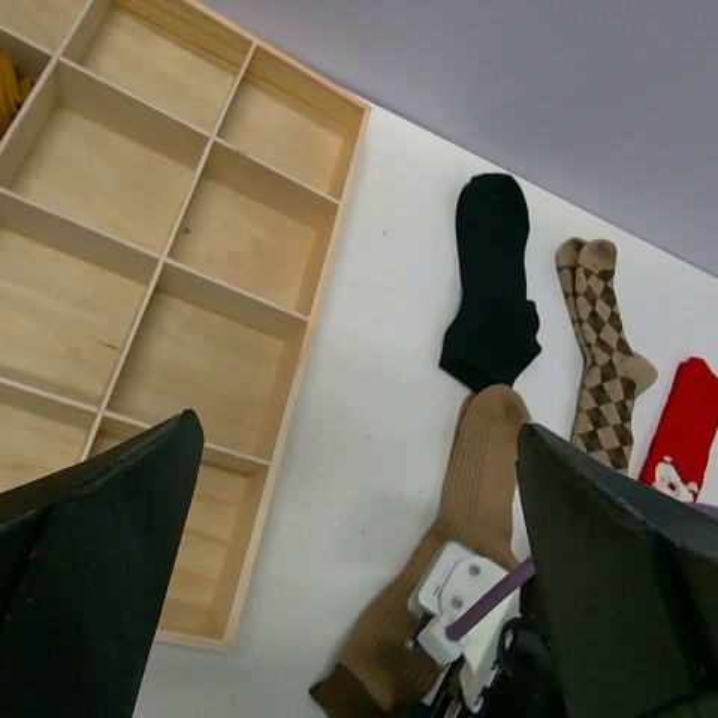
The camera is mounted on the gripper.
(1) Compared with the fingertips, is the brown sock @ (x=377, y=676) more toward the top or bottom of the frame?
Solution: bottom
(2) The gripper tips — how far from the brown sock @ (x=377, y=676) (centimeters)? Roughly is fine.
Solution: 34 centimeters
